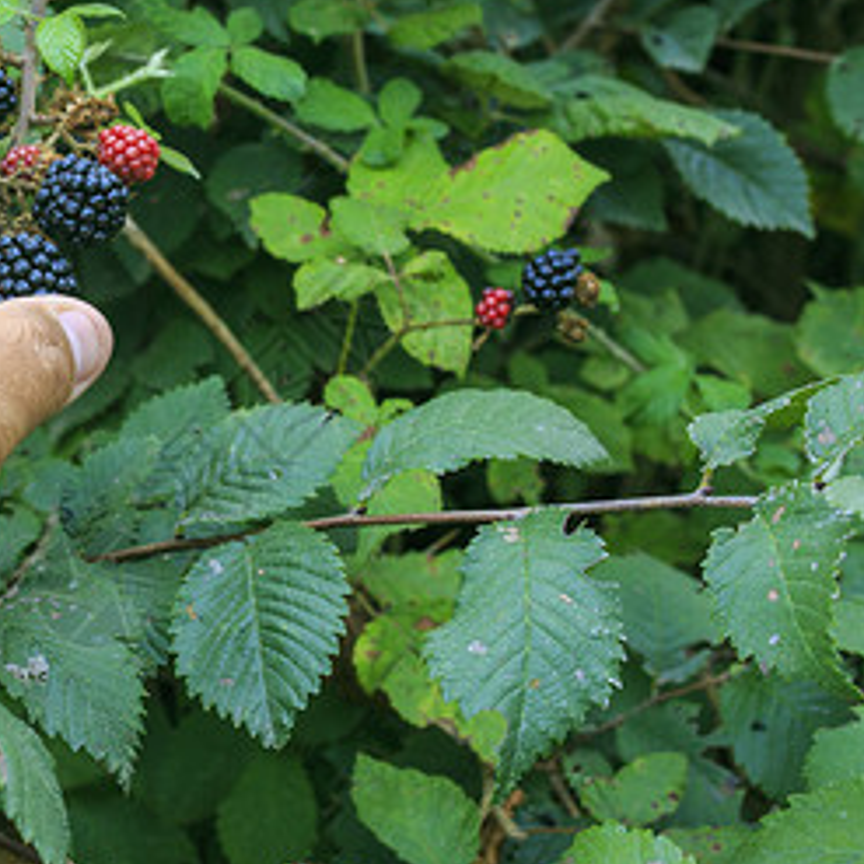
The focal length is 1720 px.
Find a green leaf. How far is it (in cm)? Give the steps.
Location: (529, 634)
Edge pixels: (505, 792), (540, 512)
Size in the image = sqrt((540 - 505)^2 + (792 - 512)^2) = 282 px
True size ≈ 5.6 cm
Depth = focal length * true size / size in the image = 1720 * 5.6 / 282 = 34.2 cm
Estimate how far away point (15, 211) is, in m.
0.379
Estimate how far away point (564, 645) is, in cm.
33.9
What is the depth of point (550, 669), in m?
0.337
